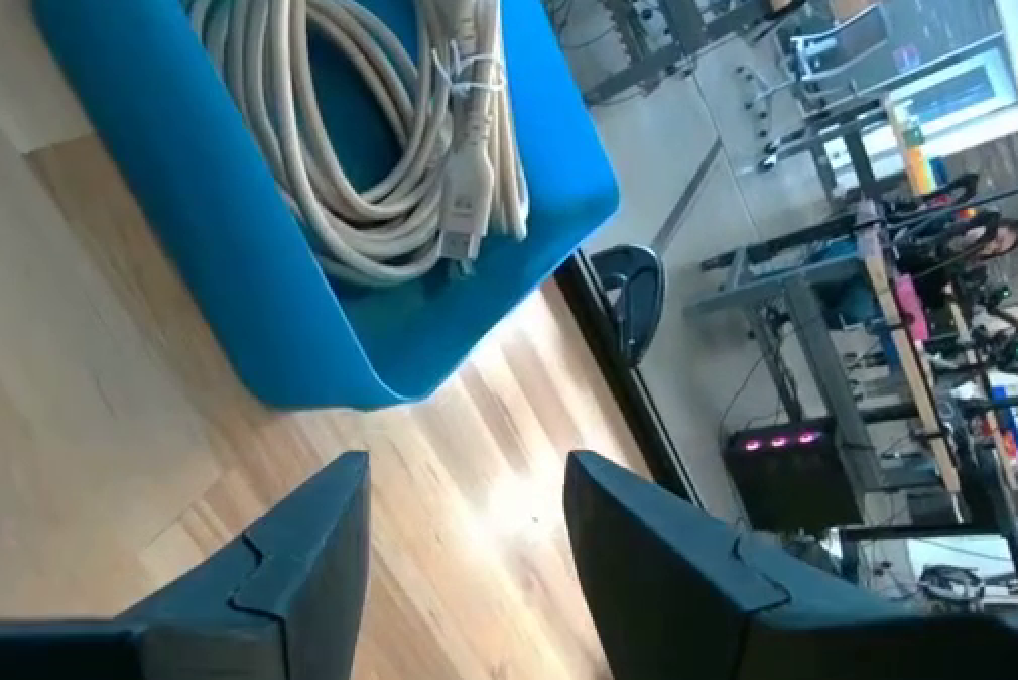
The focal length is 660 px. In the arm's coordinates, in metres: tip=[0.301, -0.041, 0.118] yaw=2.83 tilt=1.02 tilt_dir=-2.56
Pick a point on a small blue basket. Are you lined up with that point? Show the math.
Small blue basket: at (329, 344)
Spot straight below the gripper: (137, 534)
Gap right in the picture ~ 0.026 m
Gap up in the picture ~ 0.053 m
Picture right, in the arm's axes = (cos(yaw), sin(yaw)) = (cos(2.83), sin(2.83)) = (-0.952, 0.307)
Picture up, in the arm's axes = (-sin(yaw), cos(yaw)) = (-0.307, -0.952)
Move = gap right * picture right + gap up * picture up = 0.026 * (-0.952, 0.307) + 0.053 * (-0.307, -0.952) = (-0.041, -0.042) m
Target = tip + move = (0.301, -0.041) + (-0.041, -0.042) = (0.260, -0.083) m
Distance to move = sqrt((-0.041)**2 + (-0.042)**2) = 0.059 m
Lined up (within 0.02 m)? 0.059 >= 0.02, so no
